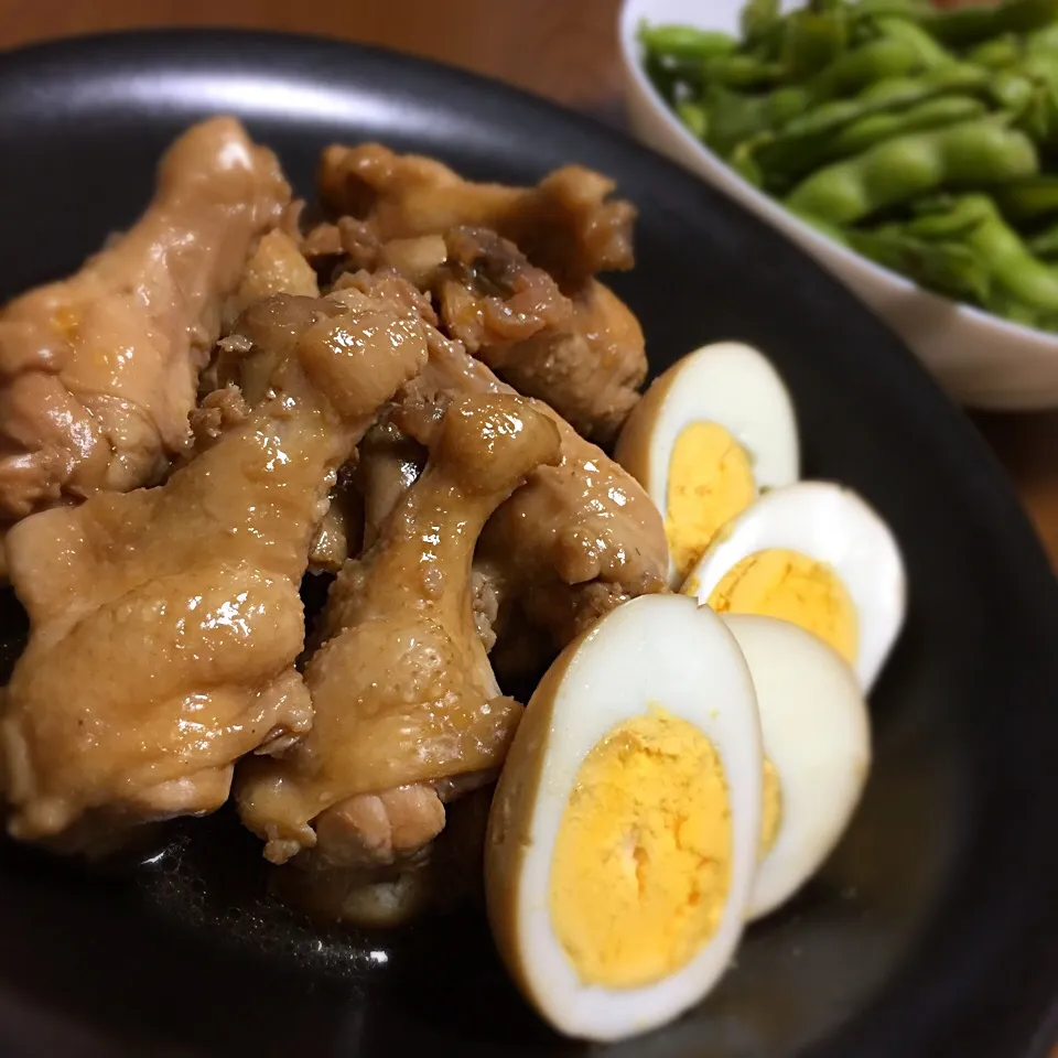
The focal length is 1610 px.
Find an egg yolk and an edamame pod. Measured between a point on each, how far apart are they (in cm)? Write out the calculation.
Egg yolk: pixel (643, 852), depth: about 20.3 cm
Edamame pod: pixel (917, 169), depth: about 31.6 cm
Offset in the image plane: about 12.7 cm
Depth offset = 31.6 - 20.3 = 11.3 cm
Total distance = sqrt(offset in the image plane^2 + depth offset^2) = sqrt(12.7^2 + 11.3^2) = 17.0 cm
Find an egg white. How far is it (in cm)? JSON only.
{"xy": [548, 774], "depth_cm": 18.8}
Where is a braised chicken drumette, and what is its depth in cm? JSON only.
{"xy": [405, 664], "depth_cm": 19.0}
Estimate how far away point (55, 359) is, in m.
0.203
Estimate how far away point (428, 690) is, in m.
0.191
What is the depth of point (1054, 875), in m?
0.220
